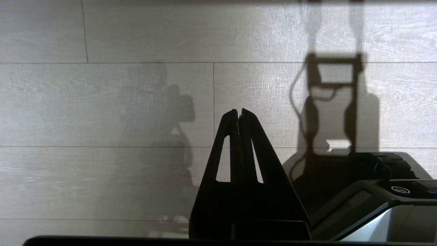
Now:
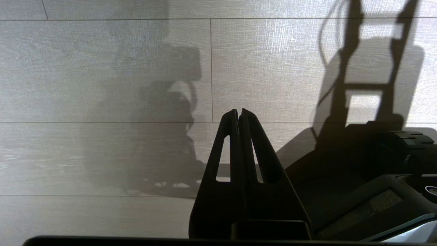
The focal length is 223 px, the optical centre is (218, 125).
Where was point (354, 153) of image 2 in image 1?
[341, 175]
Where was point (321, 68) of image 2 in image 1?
[303, 100]
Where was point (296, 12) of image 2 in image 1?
[279, 57]
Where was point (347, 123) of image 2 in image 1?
[331, 147]
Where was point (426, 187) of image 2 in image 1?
[392, 187]
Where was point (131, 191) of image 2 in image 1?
[136, 215]
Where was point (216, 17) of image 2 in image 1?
[218, 61]
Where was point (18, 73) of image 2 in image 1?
[55, 103]
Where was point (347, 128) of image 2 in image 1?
[331, 152]
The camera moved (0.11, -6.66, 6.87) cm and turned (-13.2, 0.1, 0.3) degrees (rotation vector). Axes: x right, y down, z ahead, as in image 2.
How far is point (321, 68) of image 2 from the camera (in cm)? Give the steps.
In image 1: (303, 100)
Lens distortion: small
Without the rotation = (303, 100) rotated by (13.2, -0.1, -0.3) degrees = (307, 45)
Disparity in y = 45 - 68 = -23 px
Pixels from centre = 45 - 125 = -80 px
Depth = (focal length * move down - pixels from centre * move ahead) / disparity = (223 * (-6.66) - (-80) * 6.87) / (-23) = (-1485.18 - (-549.6)) / (-23) = -935.58 / (-23) = 40.7 cm
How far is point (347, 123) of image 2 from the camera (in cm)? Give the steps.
In image 1: (331, 147)
Lens distortion: small
Without the rotation = (331, 147) rotated by (13.2, -0.1, -0.3) degrees = (331, 95)
Disparity in y = 95 - 123 = -28 px
Pixels from centre = 95 - 125 = -30 px
Depth = (focal length * move down - pixels from centre * move ahead) / disparity = (223 * (-6.66) - (-30) * 6.87) / (-28) = (-1485.18 - (-206.1)) / (-28) = -1279.08 / (-28) = 45.7 cm
